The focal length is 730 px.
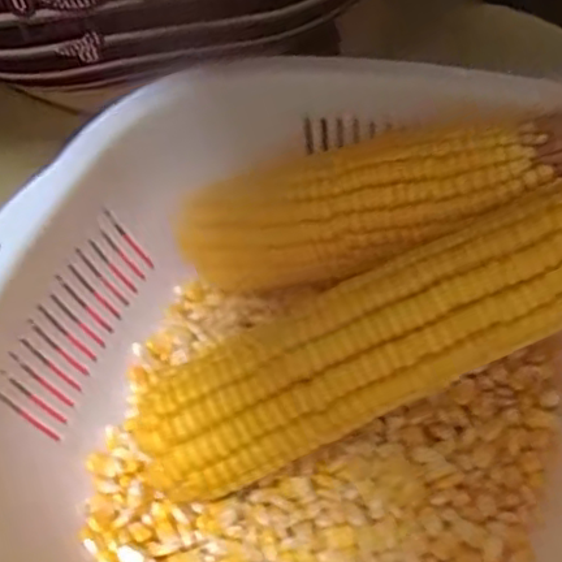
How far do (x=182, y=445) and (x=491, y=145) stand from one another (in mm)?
156

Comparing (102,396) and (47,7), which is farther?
(102,396)

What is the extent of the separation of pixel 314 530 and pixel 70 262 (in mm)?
148

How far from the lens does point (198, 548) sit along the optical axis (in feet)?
0.934

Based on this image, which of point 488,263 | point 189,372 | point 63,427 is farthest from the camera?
point 63,427

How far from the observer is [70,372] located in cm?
31.0

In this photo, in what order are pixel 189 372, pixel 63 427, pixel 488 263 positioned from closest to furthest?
1. pixel 488 263
2. pixel 189 372
3. pixel 63 427

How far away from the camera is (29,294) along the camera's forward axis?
291 mm

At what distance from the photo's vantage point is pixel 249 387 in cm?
25.8

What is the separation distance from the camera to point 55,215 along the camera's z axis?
0.982 feet

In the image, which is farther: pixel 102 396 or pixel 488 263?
pixel 102 396

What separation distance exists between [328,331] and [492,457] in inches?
3.66

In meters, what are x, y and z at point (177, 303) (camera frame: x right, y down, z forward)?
(-0.049, 0.011, 0.351)

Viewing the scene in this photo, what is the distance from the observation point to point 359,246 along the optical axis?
29.5 cm

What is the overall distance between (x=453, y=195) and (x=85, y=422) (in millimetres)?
176

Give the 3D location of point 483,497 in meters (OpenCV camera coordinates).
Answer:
(0.079, 0.085, 0.283)

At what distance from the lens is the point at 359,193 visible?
28.4 centimetres

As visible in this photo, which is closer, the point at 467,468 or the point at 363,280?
the point at 363,280

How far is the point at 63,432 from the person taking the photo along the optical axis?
0.990 feet

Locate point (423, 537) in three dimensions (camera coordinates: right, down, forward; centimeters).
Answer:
(5.5, 9.9, 28.0)

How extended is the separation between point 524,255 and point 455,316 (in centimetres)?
3.0

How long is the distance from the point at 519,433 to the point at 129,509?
0.159m

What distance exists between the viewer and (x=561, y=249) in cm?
23.2
